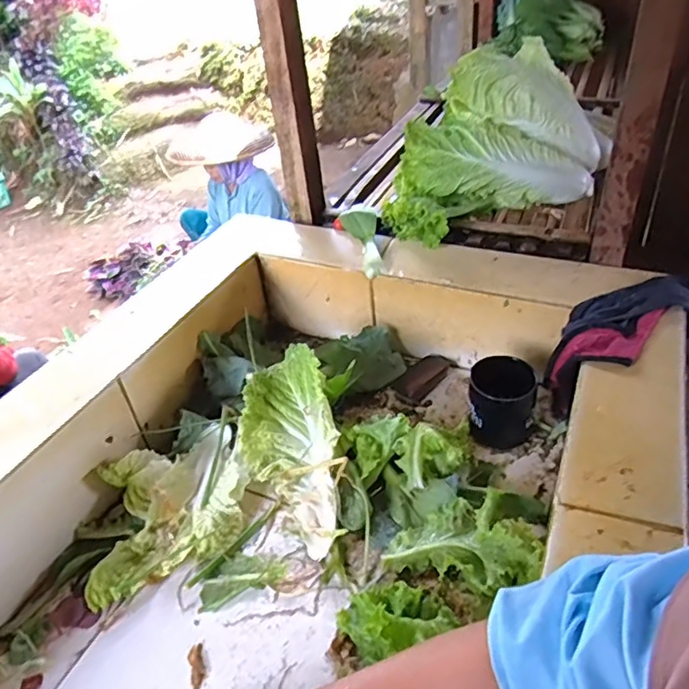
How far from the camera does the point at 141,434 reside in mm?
718

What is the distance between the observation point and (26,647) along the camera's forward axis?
56.2 cm

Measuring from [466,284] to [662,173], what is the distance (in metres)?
1.314

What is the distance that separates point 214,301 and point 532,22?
1171 mm

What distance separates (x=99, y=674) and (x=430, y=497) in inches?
14.68

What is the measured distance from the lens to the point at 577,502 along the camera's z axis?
1.573 feet

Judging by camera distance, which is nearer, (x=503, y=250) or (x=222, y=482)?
(x=222, y=482)

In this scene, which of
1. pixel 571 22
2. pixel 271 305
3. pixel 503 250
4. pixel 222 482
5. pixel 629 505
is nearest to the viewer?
pixel 629 505

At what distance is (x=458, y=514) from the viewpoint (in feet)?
1.996

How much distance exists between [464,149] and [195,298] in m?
0.444

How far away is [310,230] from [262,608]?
1.849 feet

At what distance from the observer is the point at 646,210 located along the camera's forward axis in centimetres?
174.2

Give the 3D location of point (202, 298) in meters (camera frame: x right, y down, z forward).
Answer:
(-0.199, -0.065, 0.791)

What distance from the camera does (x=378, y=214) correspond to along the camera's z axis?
2.820 feet

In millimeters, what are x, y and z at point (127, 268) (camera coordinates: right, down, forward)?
(-964, -339, 2504)

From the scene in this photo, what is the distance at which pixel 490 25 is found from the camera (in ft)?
4.940

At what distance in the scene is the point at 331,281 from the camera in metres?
0.822

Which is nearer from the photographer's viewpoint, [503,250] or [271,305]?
[503,250]

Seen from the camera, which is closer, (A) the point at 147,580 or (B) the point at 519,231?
(A) the point at 147,580

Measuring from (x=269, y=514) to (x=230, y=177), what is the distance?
1677mm

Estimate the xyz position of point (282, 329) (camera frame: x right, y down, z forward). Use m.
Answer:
(-0.104, -0.026, 0.941)

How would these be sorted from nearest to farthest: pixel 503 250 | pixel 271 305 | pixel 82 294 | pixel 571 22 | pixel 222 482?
pixel 222 482 < pixel 503 250 < pixel 271 305 < pixel 571 22 < pixel 82 294

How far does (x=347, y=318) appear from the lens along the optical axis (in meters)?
0.863
